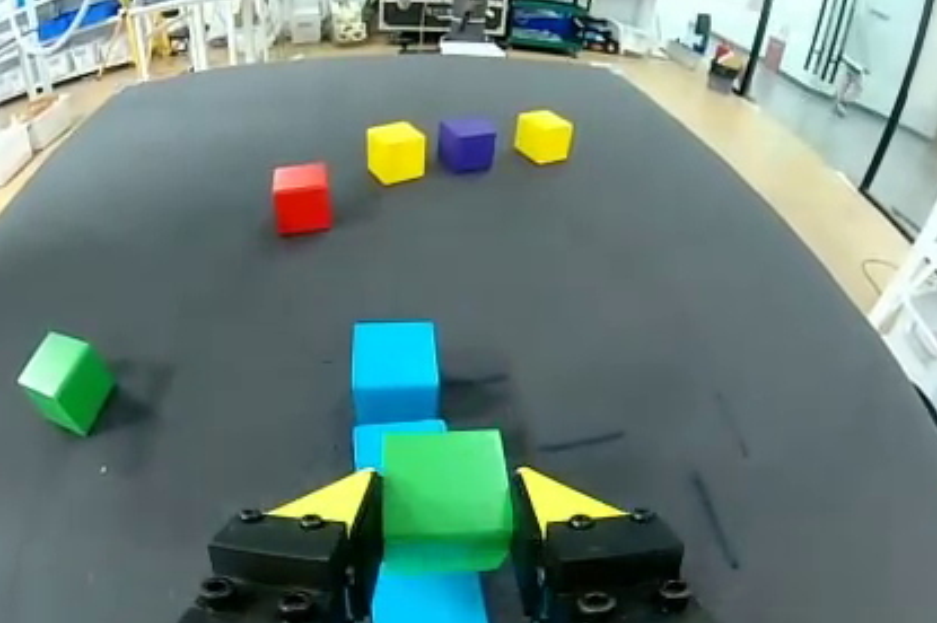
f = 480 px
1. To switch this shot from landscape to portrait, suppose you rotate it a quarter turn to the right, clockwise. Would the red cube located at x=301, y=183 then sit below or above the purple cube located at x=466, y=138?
above
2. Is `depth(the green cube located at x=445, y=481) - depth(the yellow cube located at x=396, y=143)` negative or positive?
negative
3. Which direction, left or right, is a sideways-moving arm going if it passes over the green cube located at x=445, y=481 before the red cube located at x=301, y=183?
left
